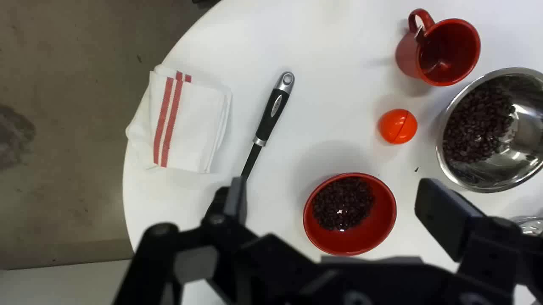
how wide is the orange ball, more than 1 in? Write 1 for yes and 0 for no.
1
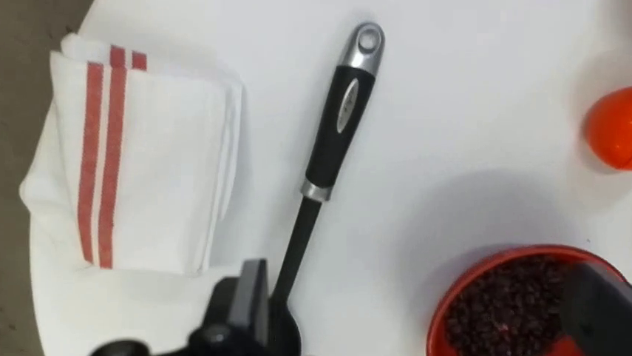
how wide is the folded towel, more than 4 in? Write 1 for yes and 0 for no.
1
